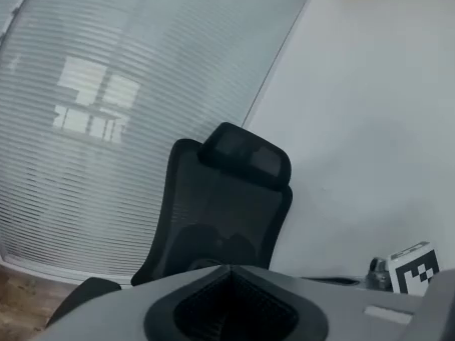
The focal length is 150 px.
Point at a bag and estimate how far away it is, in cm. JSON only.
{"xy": [210, 240], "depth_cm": 50.4}
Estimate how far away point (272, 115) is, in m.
0.63
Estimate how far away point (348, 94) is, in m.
0.49
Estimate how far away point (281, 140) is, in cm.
68.9
